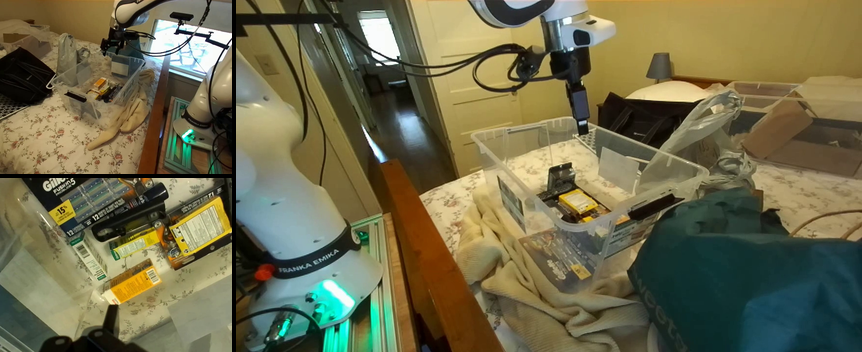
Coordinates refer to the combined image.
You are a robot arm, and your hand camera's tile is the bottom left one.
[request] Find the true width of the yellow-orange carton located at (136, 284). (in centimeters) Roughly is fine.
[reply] Around 6 centimeters, I'd say.
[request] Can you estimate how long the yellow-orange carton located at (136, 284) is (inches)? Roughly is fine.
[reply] It measures roughly 5 inches.
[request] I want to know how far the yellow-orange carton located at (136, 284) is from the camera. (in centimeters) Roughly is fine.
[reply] Approximately 50 centimeters.
